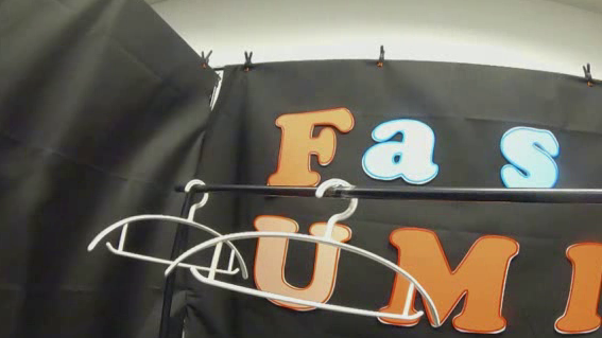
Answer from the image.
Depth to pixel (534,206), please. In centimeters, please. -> About 73.0 cm.
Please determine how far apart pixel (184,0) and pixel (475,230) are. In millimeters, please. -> About 3167 mm.
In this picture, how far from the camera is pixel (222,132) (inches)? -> About 50.5 in.
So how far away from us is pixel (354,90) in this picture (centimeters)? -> About 113.3 cm.
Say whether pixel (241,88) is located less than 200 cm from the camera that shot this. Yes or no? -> Yes.
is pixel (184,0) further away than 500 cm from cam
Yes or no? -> No.
